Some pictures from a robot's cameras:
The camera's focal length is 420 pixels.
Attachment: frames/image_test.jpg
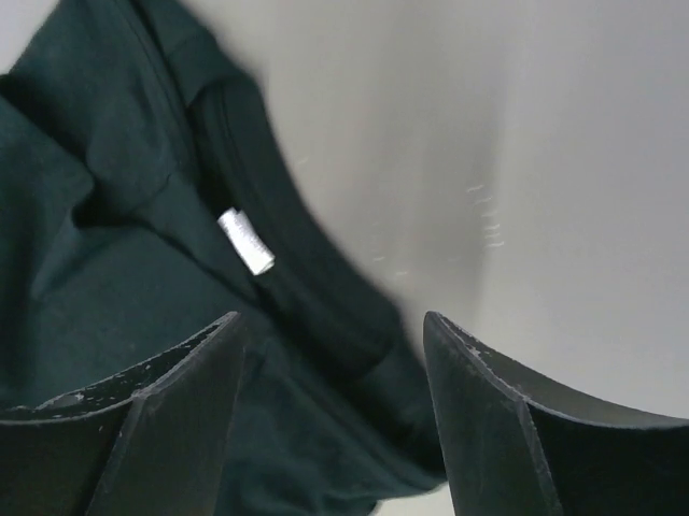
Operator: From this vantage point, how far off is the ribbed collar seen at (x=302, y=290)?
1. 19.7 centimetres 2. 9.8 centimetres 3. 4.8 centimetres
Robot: 1. 19.7 centimetres
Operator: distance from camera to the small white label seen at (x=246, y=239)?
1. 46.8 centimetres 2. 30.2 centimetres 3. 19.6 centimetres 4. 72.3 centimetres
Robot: 3. 19.6 centimetres
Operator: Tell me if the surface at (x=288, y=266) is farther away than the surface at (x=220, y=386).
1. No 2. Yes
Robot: 2. Yes
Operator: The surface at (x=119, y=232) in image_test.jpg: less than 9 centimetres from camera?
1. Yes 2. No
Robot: 2. No
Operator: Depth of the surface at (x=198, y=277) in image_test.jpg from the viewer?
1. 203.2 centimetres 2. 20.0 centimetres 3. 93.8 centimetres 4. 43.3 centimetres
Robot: 2. 20.0 centimetres
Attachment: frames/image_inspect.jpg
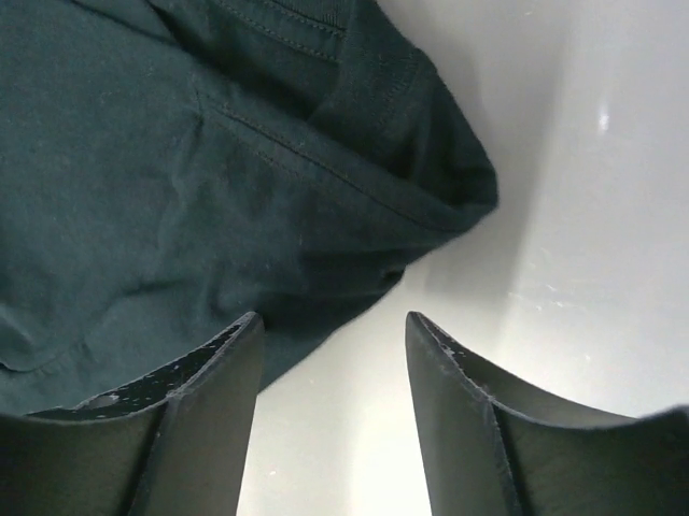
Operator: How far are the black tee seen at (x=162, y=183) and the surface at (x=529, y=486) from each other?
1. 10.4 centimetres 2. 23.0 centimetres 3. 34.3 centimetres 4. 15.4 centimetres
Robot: 4. 15.4 centimetres
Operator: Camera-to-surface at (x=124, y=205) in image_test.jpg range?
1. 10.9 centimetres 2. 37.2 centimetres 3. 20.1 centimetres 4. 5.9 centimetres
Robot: 3. 20.1 centimetres
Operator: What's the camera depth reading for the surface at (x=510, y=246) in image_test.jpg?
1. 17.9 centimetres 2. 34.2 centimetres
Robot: 1. 17.9 centimetres
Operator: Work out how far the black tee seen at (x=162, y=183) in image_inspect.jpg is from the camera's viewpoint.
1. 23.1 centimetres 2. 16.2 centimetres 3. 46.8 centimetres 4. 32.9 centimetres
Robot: 2. 16.2 centimetres
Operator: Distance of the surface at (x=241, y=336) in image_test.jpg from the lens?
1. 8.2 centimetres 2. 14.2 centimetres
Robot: 2. 14.2 centimetres
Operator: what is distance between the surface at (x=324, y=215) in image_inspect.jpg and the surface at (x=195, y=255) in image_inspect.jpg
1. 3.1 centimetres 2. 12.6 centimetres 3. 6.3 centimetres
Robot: 3. 6.3 centimetres
